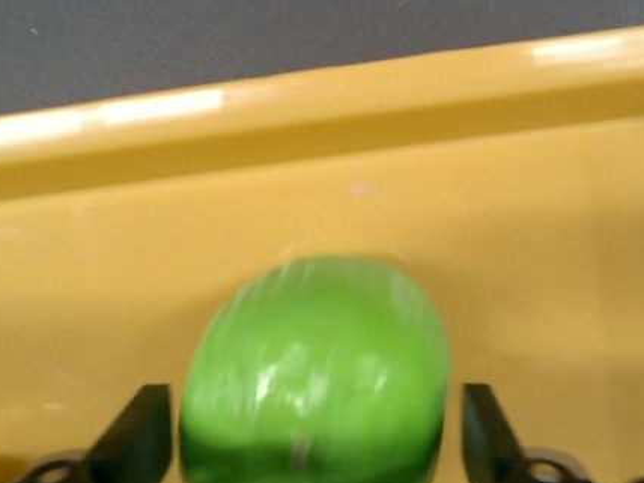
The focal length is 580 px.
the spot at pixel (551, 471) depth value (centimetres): 10.9
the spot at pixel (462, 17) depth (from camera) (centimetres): 18.5
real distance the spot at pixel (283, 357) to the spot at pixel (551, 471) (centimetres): 6.1
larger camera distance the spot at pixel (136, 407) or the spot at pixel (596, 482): spot at pixel (596, 482)
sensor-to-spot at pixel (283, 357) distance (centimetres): 13.7
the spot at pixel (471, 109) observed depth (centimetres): 16.7
